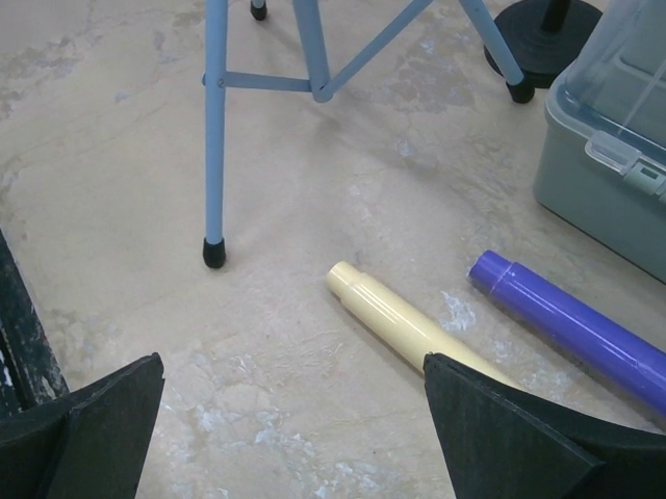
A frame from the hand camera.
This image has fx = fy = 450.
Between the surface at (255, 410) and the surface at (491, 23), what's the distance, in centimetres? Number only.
34.4
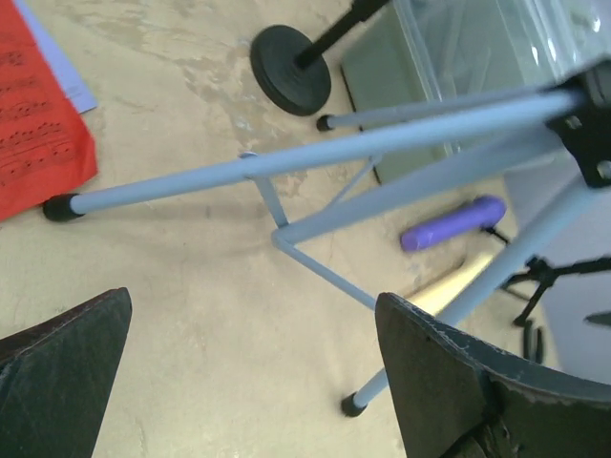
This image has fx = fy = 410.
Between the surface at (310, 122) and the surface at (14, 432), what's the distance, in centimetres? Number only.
44.5
